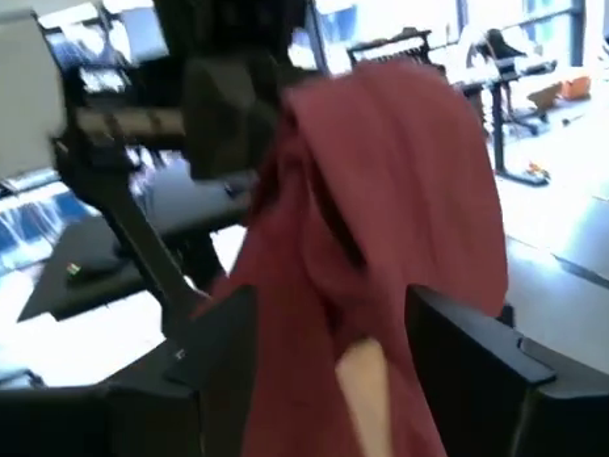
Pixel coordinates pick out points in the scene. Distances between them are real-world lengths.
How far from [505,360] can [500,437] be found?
0.01 metres

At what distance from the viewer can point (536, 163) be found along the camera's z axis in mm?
3225

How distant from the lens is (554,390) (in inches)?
2.28

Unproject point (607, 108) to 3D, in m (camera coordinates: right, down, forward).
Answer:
(2.808, -1.116, 3.937)

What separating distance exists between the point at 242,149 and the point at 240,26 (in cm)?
8.2

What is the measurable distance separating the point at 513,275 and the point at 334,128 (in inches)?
90.20

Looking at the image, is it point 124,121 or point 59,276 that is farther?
point 59,276

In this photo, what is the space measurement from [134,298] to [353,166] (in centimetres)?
91.8

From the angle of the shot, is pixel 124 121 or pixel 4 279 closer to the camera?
pixel 124 121

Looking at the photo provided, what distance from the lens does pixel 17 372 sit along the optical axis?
2273mm

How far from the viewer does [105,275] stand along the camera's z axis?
3.181 feet

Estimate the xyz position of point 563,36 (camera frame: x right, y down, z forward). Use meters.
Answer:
(2.725, -2.023, 4.453)

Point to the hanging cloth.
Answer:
(383,200)

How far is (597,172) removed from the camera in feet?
9.47

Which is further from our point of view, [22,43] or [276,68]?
[22,43]

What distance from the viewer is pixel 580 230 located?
2346 mm

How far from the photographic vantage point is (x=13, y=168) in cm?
280.4

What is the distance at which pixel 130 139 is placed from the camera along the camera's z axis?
21.6cm
